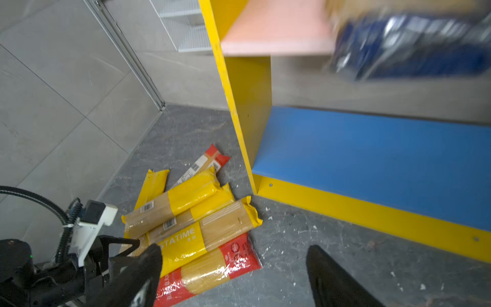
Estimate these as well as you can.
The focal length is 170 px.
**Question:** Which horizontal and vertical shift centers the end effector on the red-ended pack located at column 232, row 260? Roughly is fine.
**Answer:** left by 3 mm and down by 310 mm

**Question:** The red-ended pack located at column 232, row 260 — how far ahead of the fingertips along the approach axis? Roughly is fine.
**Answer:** about 196 mm

